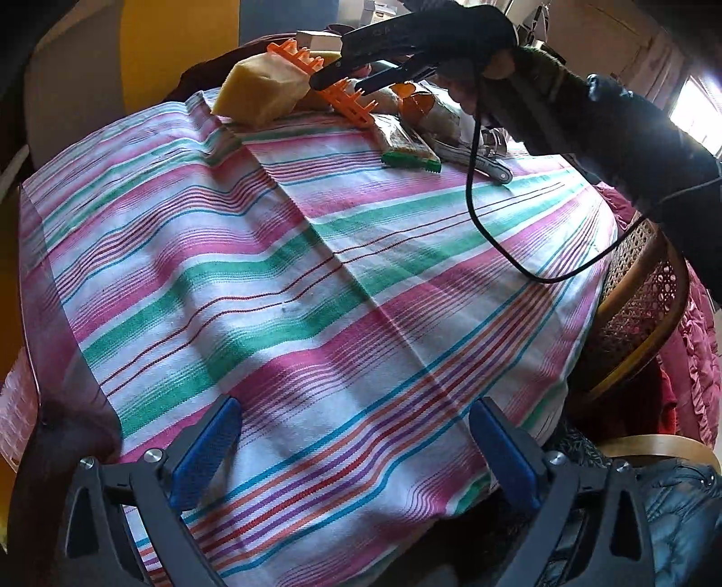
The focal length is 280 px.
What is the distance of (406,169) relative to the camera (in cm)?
22.6

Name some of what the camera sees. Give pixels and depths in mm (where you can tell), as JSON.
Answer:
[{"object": "black cable", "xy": [469, 181]}, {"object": "rack", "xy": [343, 86], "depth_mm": 234}, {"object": "sponge", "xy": [266, 90], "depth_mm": 170}]

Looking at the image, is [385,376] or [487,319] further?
[487,319]

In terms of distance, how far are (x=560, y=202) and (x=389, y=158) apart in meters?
0.297

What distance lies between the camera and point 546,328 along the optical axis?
0.174 metres

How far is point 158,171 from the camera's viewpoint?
6.57 inches

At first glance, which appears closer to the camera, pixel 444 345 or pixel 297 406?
pixel 297 406

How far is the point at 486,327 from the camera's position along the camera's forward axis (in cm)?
15.7

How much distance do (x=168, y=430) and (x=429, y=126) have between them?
1.169 ft

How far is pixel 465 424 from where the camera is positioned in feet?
0.424

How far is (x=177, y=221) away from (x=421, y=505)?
0.212 m

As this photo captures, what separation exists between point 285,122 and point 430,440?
30.3 cm

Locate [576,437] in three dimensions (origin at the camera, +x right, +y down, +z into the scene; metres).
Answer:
(0.226, 0.125, 0.195)

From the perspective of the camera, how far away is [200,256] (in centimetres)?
13.3

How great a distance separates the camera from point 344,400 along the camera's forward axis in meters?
0.122

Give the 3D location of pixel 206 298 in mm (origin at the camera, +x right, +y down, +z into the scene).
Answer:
(-73, -8, 123)

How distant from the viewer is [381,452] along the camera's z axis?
4.50 inches

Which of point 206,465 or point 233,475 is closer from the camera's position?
point 206,465
